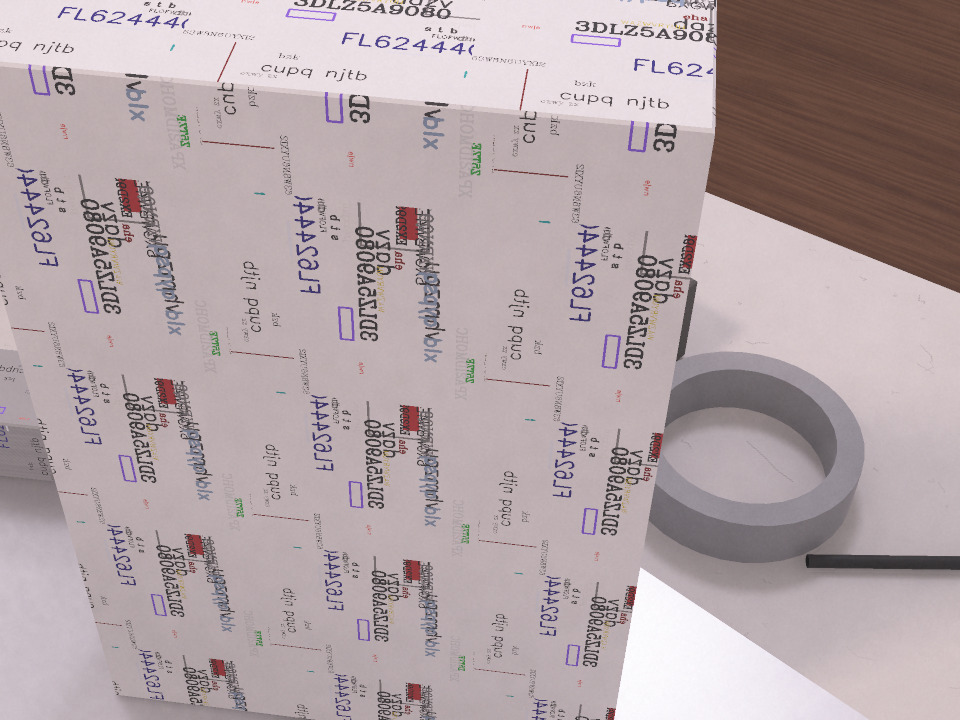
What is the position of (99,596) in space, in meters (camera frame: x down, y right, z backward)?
(0.080, -0.129, -0.478)

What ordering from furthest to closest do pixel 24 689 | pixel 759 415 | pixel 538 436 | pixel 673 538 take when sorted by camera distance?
pixel 759 415 > pixel 673 538 > pixel 24 689 > pixel 538 436

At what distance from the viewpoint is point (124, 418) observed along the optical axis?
1.350 ft

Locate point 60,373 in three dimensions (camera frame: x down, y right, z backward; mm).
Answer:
(4, -119, -401)

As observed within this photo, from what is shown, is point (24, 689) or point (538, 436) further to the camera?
point (24, 689)

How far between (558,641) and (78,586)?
0.678ft

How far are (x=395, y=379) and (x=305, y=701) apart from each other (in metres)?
0.17

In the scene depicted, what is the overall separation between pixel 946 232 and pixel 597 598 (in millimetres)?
1391

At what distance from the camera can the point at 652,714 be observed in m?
0.52

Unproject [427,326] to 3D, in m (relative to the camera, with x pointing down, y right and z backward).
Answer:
(-0.009, -0.014, -0.370)

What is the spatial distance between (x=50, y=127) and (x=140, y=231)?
0.114ft

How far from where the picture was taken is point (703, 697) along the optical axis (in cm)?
52.8

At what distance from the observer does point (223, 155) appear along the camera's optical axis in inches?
13.35

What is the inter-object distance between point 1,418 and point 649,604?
27.1 cm

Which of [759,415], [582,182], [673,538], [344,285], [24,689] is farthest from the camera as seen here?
[759,415]

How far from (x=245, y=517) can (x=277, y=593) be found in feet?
0.13

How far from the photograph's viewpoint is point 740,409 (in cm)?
63.5

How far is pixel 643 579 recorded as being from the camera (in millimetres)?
566

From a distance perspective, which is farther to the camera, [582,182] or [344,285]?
[344,285]

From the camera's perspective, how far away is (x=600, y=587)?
0.44 metres

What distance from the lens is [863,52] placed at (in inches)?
78.41

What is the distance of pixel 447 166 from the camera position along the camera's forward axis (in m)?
0.33
